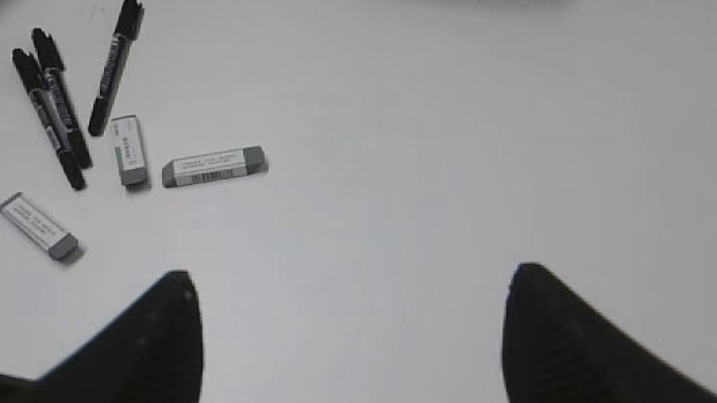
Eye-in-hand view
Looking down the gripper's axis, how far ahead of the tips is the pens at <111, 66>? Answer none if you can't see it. 355mm
